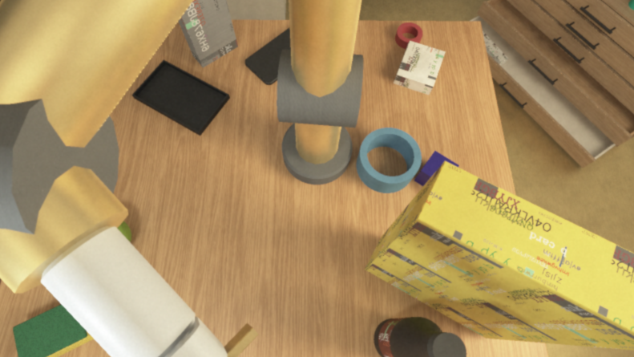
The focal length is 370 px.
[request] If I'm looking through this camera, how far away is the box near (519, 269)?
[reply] about 29.5 cm
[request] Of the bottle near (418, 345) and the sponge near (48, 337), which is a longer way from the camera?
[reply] the sponge
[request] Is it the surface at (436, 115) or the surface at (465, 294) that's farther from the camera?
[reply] the surface at (436, 115)
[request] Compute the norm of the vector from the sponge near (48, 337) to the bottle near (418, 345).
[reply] about 49.1 cm
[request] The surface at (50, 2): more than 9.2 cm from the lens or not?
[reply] yes
